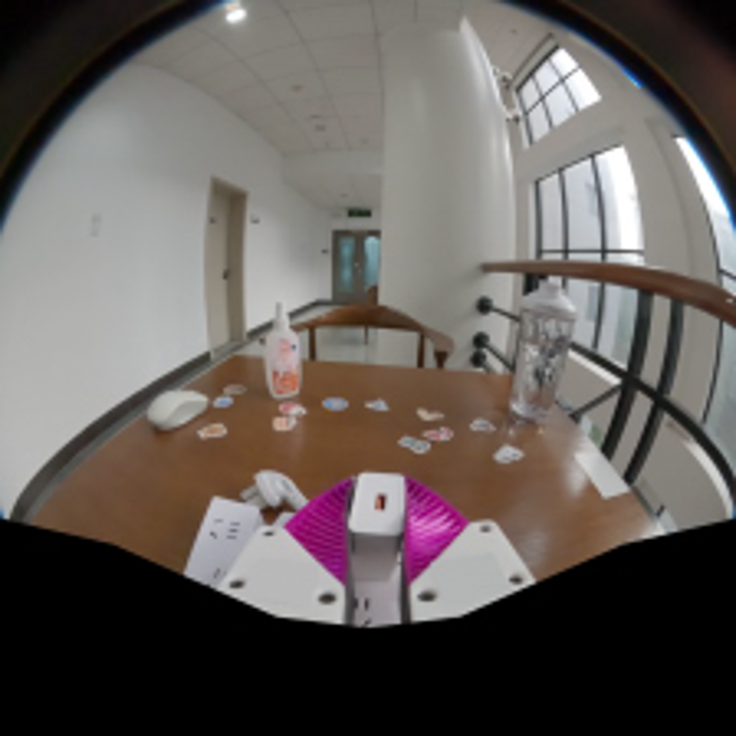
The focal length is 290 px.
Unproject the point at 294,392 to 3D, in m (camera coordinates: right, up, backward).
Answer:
(-0.119, -0.041, -0.449)

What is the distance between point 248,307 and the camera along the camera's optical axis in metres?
3.725

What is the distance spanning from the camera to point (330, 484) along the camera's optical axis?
267 millimetres

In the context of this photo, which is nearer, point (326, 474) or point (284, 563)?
point (284, 563)

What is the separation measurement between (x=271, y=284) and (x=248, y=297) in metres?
0.811

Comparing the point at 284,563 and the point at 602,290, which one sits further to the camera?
the point at 602,290

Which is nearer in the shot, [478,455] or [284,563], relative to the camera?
[284,563]

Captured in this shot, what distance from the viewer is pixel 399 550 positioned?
0.394 ft

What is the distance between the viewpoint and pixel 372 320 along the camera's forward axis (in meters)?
1.129

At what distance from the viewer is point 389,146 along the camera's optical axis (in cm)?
134.6

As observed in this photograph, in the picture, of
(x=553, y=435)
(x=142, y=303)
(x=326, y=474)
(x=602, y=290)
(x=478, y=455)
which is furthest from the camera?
(x=602, y=290)

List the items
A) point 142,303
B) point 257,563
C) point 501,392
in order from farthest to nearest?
point 142,303 > point 501,392 > point 257,563

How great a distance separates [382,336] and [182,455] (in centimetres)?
145.3

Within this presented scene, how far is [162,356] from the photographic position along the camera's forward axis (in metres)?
2.102

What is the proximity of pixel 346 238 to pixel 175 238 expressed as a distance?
17.408ft

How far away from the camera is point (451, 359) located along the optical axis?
147.8cm

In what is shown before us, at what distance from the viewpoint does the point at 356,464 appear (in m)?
0.299

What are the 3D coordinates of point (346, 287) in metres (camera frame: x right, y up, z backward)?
(-0.559, 2.030, -7.138)

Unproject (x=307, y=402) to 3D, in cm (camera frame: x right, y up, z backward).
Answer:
(-9.5, -5.5, -43.8)

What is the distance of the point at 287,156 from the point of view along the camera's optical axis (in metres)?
3.888

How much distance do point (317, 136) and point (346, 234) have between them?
138.35 inches

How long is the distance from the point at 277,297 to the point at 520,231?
5228mm

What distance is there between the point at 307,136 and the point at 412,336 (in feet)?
12.662
